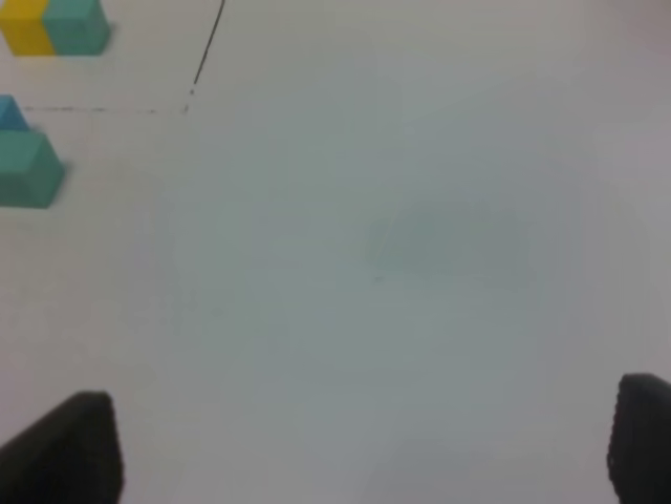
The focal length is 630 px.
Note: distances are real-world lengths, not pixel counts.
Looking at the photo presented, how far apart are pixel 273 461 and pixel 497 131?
0.301 m

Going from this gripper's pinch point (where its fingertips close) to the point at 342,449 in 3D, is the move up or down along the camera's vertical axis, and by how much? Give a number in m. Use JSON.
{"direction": "down", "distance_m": 0.074}

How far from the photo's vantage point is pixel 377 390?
36.5 cm

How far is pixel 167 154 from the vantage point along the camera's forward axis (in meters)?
0.490

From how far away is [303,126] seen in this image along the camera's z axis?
50.3cm

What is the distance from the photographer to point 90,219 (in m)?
0.454

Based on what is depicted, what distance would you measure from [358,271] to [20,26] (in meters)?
0.382

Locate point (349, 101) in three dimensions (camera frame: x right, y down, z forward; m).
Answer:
(0.014, -0.127, 0.520)

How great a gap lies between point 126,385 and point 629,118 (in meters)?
0.418

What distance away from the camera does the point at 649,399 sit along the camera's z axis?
0.348 ft

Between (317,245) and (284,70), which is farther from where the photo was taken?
(284,70)

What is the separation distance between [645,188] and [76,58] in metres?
0.482

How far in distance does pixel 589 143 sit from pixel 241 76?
0.945 feet

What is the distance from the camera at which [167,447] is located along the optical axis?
1.147 feet

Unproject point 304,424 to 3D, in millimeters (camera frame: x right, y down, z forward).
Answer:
(-16, 94, 354)

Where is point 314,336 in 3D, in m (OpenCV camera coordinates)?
(-0.012, 0.049, 0.388)

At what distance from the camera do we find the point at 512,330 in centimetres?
38.5

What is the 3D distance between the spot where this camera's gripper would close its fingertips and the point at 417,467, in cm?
23.5

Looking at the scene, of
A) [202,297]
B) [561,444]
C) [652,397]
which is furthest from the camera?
[202,297]

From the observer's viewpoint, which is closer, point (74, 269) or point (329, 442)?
point (329, 442)

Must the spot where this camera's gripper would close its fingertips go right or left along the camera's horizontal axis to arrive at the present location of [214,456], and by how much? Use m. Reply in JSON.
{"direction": "left", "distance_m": 0.069}

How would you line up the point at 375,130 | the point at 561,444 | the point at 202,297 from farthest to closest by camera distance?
the point at 375,130, the point at 202,297, the point at 561,444

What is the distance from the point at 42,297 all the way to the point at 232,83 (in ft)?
0.779

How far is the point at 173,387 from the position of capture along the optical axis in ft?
1.220

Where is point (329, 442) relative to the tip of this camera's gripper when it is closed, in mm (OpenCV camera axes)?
(-7, 71, 227)

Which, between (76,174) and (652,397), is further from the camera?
(76,174)

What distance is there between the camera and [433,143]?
0.487 m
